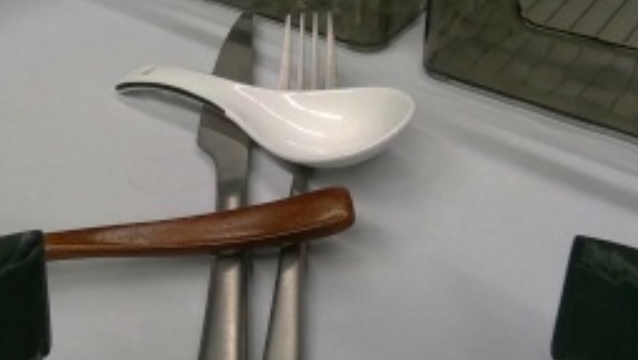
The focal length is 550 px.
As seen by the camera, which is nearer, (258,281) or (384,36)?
(258,281)

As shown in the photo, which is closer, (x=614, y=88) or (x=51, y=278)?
(x=51, y=278)

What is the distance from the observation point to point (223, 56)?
0.774 ft

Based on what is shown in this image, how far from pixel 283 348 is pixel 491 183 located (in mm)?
88

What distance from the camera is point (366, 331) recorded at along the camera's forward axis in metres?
0.145

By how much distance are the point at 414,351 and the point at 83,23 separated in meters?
0.242

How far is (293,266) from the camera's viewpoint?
0.155m

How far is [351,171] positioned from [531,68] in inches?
2.80

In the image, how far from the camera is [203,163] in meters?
0.195

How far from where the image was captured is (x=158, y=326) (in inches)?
5.79

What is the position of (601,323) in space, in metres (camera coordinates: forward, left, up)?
(0.078, -0.038, -0.020)

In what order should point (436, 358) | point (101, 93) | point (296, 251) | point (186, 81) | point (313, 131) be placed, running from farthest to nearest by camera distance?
1. point (101, 93)
2. point (186, 81)
3. point (313, 131)
4. point (296, 251)
5. point (436, 358)

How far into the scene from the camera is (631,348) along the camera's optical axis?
0.074 m

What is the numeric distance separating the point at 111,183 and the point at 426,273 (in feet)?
0.371

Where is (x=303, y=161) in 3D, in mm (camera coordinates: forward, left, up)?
(173, 5, 6)

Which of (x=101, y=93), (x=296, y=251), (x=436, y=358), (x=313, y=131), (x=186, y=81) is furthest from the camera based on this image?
(x=101, y=93)

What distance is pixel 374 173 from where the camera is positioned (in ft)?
0.619

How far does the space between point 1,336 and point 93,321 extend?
90mm

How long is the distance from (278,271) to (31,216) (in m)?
0.095

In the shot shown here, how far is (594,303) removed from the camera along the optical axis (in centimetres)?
7.9

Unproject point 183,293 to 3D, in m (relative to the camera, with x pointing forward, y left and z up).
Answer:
(0.155, 0.040, -0.034)

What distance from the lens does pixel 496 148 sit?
194 millimetres

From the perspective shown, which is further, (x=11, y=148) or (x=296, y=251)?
(x=11, y=148)
